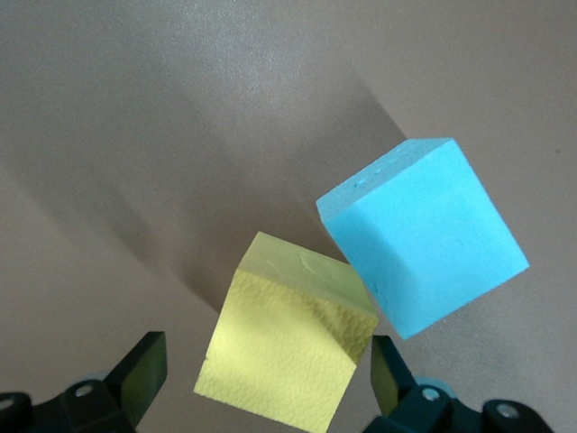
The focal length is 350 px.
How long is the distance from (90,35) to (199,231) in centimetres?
11.6

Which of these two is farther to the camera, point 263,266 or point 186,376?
point 186,376

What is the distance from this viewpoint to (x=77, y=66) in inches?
7.16

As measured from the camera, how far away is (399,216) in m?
0.130

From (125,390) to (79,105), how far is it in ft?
0.490

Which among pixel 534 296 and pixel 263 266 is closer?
pixel 263 266

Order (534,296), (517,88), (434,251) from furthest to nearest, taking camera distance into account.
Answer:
(534,296), (517,88), (434,251)

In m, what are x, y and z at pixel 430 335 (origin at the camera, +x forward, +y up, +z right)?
(0.209, -0.069, 0.083)

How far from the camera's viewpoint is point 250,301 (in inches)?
5.37

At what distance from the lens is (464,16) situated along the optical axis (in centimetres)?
17.4

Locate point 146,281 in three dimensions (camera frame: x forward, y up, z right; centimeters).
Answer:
(20.5, -3.6, -8.5)

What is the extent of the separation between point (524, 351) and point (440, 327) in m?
0.054

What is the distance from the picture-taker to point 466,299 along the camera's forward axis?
0.137 metres

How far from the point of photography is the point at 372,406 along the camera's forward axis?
0.721 ft

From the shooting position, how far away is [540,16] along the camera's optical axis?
173 mm

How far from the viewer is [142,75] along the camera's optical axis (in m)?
0.182

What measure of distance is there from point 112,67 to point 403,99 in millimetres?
154

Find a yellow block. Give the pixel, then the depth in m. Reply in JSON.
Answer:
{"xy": [286, 343], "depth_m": 0.139}

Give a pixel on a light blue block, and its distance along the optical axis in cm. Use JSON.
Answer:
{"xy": [425, 235], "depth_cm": 13.1}
